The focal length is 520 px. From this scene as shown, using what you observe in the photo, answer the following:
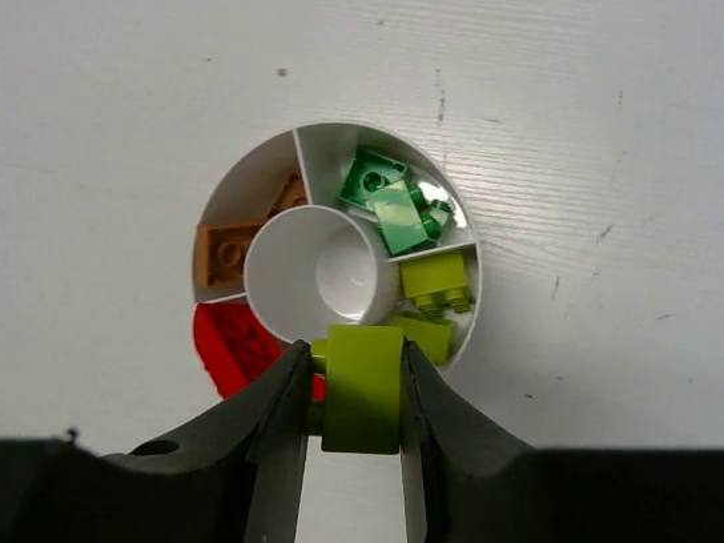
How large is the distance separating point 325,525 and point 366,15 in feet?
1.130

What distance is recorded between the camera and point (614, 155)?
308 millimetres

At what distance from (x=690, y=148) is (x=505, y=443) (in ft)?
0.967

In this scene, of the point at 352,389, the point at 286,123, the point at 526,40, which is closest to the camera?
the point at 352,389

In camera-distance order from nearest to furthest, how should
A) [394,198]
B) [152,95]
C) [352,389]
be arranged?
[352,389], [394,198], [152,95]

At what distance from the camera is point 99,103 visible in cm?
39.7

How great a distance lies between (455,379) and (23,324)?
34.1 cm

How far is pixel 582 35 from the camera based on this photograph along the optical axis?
1.026ft

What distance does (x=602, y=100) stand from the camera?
0.310 metres

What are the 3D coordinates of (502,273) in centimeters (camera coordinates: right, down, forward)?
(8.8, 0.1, 32.4)

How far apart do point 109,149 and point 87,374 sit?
6.76 inches

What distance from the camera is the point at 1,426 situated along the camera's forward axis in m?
0.423

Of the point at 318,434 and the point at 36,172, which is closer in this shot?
the point at 318,434

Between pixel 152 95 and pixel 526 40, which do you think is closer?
pixel 526 40

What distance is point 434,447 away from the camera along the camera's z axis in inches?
2.98

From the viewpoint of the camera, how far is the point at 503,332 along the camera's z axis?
0.324m

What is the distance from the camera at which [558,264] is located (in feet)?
1.037

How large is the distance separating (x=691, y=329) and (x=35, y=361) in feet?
1.539

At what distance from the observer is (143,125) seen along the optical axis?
15.26 inches

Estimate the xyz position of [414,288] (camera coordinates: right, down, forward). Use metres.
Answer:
(0.026, 0.008, 0.261)

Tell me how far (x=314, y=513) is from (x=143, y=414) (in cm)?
14.9

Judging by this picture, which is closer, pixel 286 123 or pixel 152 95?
pixel 286 123

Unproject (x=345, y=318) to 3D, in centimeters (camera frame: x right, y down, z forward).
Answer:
(-1.0, 3.0, 32.6)
